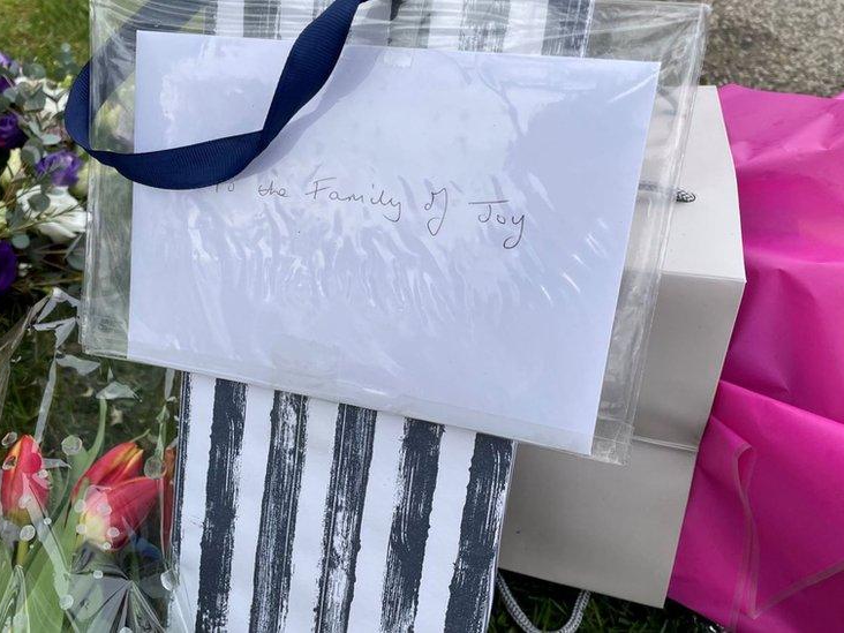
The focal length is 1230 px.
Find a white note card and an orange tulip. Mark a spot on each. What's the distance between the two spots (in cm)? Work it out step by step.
White note card: pixel (394, 230), depth ≈ 50.2 cm
Orange tulip: pixel (24, 482), depth ≈ 51.4 cm
Difference in the image plane ≈ 18.6 cm
Depth difference = 51.4 - 50.2 = 1.2 cm
Total distance = √(difference in the image plane² + depth difference²) = √(18.6² + 1.2²) = 18.6 cm
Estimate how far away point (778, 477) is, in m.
0.555
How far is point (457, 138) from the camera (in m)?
0.487
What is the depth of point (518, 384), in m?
0.499
